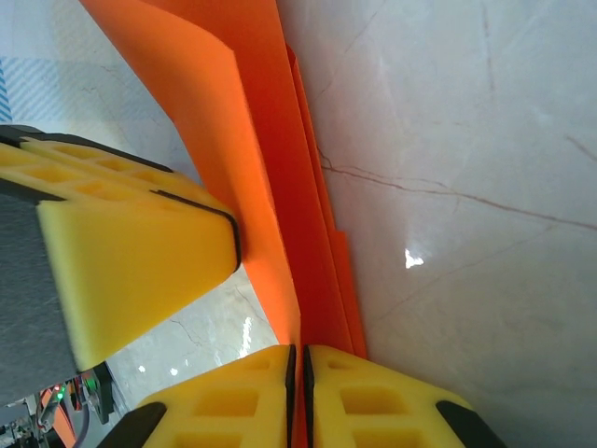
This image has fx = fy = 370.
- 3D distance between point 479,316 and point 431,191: 0.02 m
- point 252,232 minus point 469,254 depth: 0.03 m
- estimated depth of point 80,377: 0.35 m
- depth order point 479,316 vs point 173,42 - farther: Point 173,42
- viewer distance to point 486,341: 0.06 m
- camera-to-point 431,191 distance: 0.06 m
